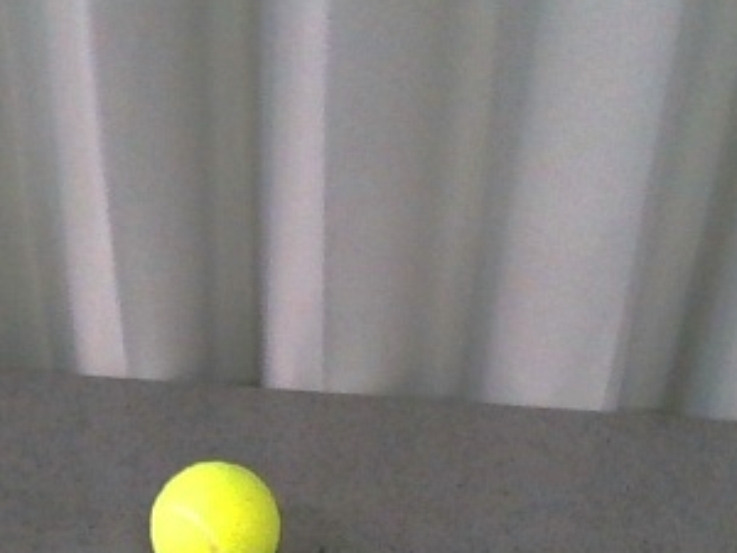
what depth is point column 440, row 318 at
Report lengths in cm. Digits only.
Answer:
71.6
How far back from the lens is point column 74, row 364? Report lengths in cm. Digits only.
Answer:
72.9
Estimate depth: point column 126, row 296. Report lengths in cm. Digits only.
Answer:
67.9
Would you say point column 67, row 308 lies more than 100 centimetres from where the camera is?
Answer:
No.
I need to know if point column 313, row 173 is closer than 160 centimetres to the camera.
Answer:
Yes.
